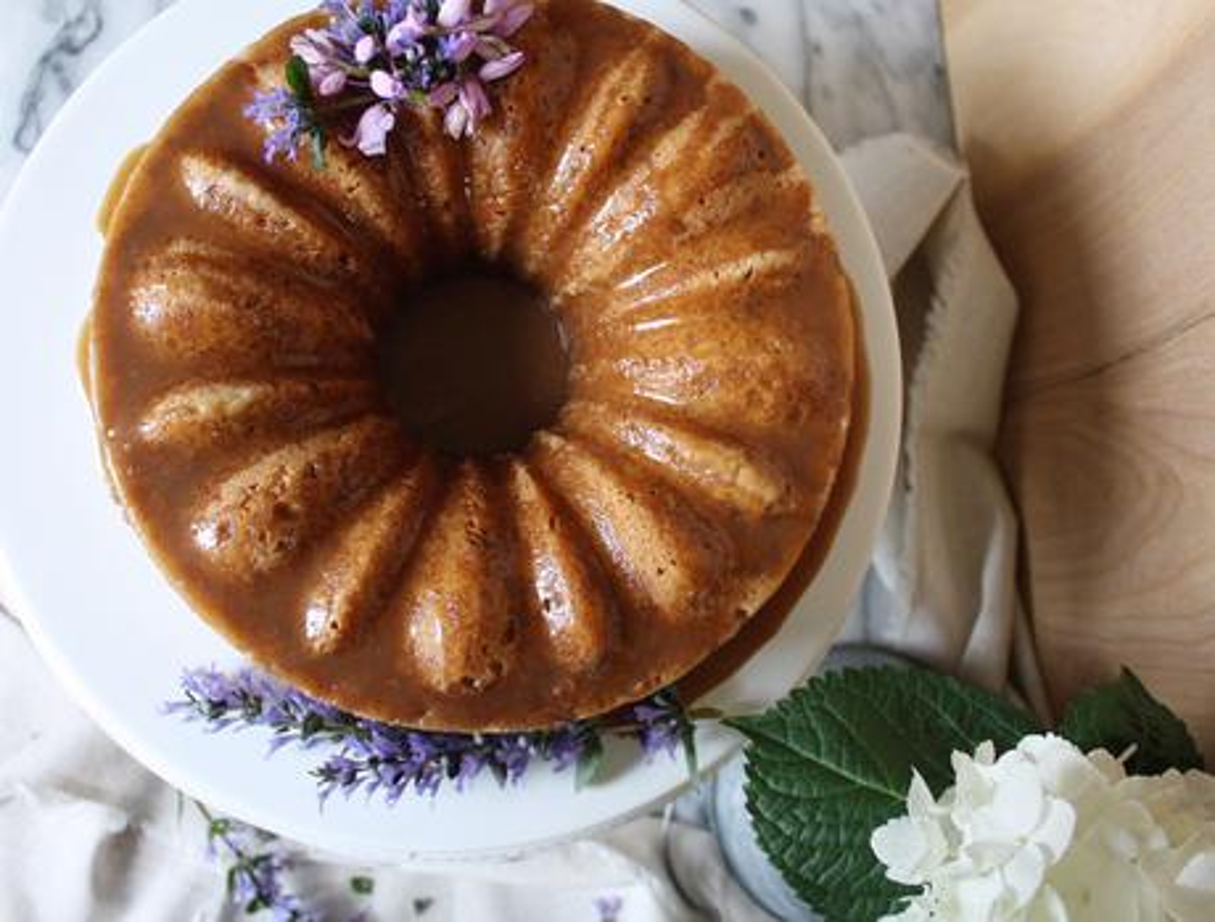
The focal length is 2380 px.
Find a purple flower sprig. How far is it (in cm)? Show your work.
Location: (421, 751)
Endpoints: (167, 709), (695, 756)
Span in the image = √((695 - 167)² + (756 - 709)²) = 530 px
Real span ≈ 17.1 cm
Depth = focal length × real span / span in the image = 2380 × 17.1 / 530 = 76.8 cm
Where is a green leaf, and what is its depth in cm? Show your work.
Location: (859, 772)
Endpoints: (772, 862), (952, 680)
Span in the image = √((952 - 772)² + (862 - 680)²) = 256 px
Real span ≈ 8.2 cm
Depth = focal length × real span / span in the image = 2380 × 8.2 / 256 = 76.2 cm
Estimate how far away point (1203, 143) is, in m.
0.827
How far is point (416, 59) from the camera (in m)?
0.749
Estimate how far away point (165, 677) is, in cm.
79.0
